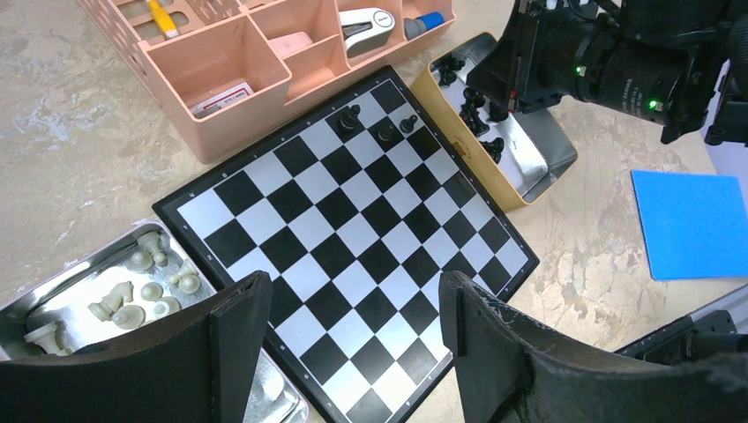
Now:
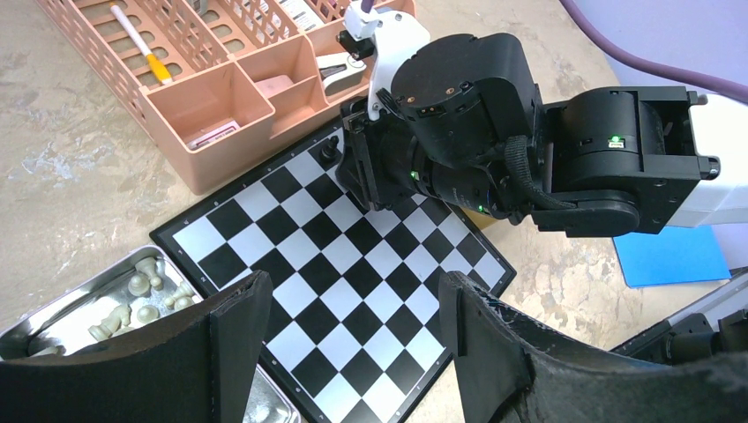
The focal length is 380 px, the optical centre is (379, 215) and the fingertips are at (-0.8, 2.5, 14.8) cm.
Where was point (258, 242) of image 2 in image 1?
[269, 219]
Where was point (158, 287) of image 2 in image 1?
[162, 263]
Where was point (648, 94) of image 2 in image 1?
out of view
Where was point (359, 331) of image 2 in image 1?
[372, 318]
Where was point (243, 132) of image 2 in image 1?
[254, 99]
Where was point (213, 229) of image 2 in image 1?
[220, 203]
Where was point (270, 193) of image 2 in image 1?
[283, 165]
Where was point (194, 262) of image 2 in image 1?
[200, 238]
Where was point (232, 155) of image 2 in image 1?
[242, 123]
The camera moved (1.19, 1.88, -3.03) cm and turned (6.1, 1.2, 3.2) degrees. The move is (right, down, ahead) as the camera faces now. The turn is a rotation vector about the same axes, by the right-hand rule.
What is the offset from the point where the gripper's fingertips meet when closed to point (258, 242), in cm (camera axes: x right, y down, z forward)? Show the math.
Same point in image 1: (269, 219)
Lens distortion: small
Corrected for the turn = (269, 219) rotated by (-6.1, -1.2, -3.2) degrees = (261, 266)
Disparity in y = 266 - 242 = 24 px
Pixels from centre = 266 - 215 = 51 px
Depth = (focal length * move down - pixels from centre * move ahead) / disparity = (380 * 1.88 - 51 * (-3.03)) / 24 = (714.4 - (-154.53)) / 24 = 868.93 / 24 = 36.2 cm
Right of the camera = (x - centre x) * depth / focal length = (258 - 379) * 36.2 / 380 = -11.5 cm
Down from the camera = (y - centre y) * depth / focal length = (242 - 215) * 36.2 / 380 = 2.6 cm
From the fingertips = (right, down, depth) - fingertips = (-11.5, 2.6, 36.2) - (-0.8, 2.5, 14.8) = (-10.7, 0.1, 21.4) cm
Between the fingers? no
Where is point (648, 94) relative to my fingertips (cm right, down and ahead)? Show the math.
Same point in image 1: out of view, so can't triangulate
Depth by eye: about 21.1 cm
Right of the camera: about 15.2 cm
Down from the camera: about -6.8 cm
From the fingertips = (right, down, depth) - fingertips = (15.2, -6.8, 21.1) - (-0.8, 2.5, 14.8) = (16.0, -9.3, 6.3) cm
Between the fingers? no
